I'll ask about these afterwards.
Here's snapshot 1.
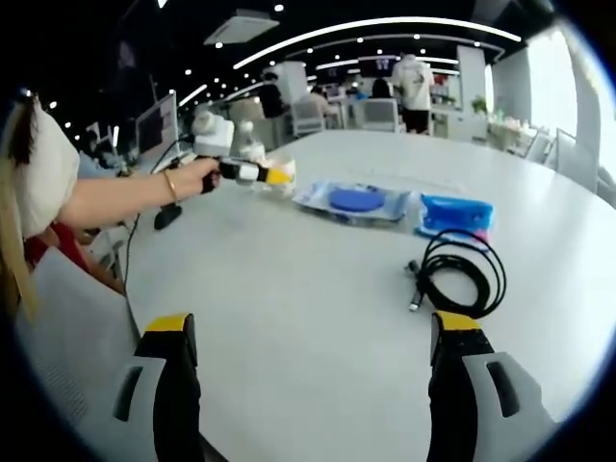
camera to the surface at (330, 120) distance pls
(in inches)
115.8 inches
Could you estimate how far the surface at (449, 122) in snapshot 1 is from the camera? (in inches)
80.8 inches
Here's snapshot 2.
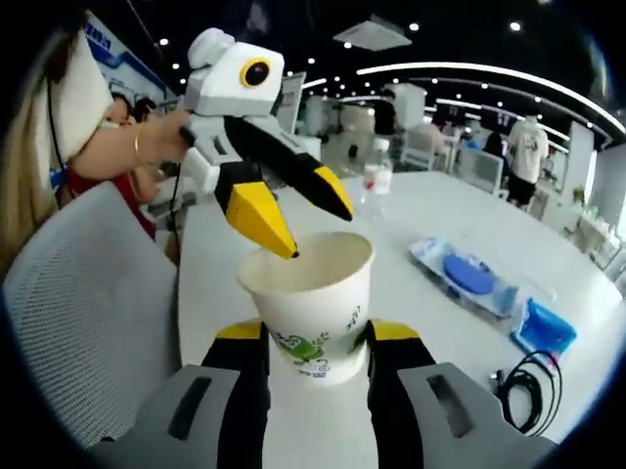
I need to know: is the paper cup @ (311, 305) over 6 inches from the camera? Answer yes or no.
No
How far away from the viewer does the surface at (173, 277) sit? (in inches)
10.4 inches
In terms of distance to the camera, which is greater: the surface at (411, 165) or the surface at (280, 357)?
The surface at (411, 165)
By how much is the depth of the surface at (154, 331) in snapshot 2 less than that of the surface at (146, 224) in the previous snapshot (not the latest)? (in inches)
12.9 inches
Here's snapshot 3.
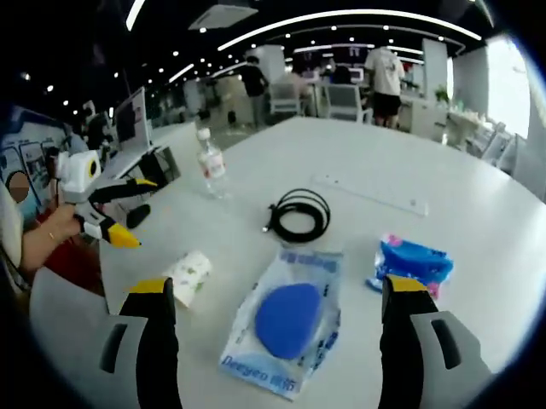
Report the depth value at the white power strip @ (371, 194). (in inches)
14.4 inches
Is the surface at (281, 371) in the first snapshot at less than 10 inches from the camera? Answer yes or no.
Yes
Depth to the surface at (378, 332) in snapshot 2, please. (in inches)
3.4 inches
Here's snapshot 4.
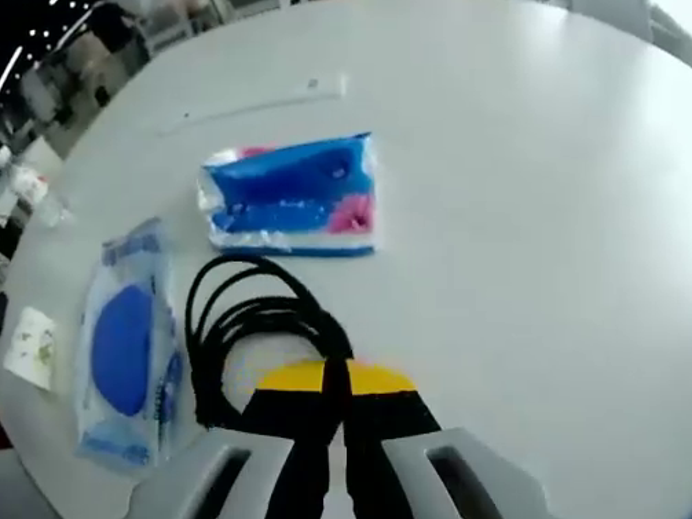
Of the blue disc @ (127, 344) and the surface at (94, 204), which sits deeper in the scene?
The surface at (94, 204)
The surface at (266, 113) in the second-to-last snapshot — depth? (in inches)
125.7 inches
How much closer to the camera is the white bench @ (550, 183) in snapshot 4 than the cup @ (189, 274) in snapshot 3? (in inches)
1.3 inches
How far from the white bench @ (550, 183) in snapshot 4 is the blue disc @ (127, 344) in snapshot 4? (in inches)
14.1 inches
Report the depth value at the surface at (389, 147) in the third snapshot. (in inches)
21.4 inches
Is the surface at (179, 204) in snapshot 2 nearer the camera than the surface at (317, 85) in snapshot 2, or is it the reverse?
The surface at (179, 204) in snapshot 2
